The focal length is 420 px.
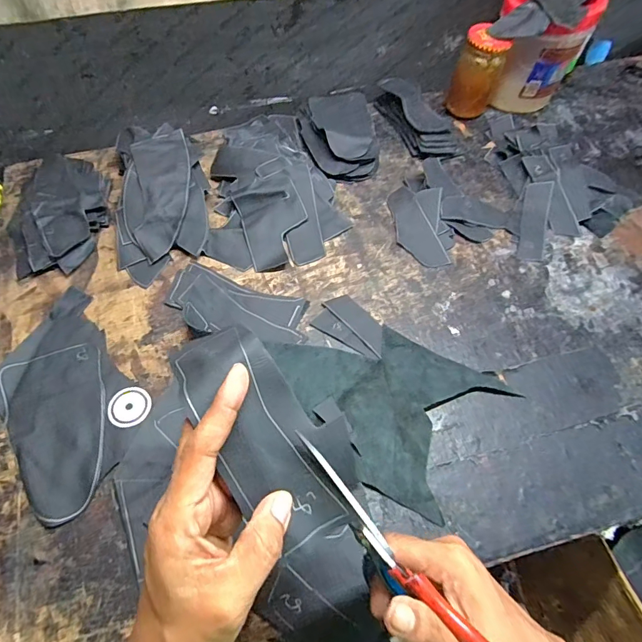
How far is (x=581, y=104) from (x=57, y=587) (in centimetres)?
91.3

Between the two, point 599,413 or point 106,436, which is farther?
point 599,413

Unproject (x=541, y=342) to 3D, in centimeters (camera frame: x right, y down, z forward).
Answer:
(22.8, 2.1, 47.1)

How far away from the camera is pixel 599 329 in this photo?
0.484m

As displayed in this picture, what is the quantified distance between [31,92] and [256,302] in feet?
1.545

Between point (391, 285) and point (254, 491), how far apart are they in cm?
31.8

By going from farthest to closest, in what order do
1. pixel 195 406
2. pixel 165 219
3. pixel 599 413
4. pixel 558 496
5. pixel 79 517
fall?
pixel 165 219, pixel 599 413, pixel 558 496, pixel 79 517, pixel 195 406

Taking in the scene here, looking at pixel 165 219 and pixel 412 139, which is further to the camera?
pixel 412 139

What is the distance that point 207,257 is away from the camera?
1.635 ft

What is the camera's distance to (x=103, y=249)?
0.498 metres

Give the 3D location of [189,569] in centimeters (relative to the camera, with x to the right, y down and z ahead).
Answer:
(-6.3, 11.6, 19.7)

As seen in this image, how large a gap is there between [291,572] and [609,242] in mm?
525

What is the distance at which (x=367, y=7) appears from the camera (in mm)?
590

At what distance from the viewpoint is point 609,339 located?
18.87 inches

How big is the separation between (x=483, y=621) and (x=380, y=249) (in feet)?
1.237

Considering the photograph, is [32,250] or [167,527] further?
[32,250]

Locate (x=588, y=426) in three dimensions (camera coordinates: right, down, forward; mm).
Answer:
(246, 97, 425)

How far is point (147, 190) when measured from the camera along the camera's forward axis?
0.490m

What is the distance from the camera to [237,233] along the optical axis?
0.507m

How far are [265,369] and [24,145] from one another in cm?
64.7

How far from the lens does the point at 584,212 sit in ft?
1.831

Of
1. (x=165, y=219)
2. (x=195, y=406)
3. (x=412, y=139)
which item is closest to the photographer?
(x=195, y=406)

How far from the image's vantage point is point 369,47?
64.2 centimetres
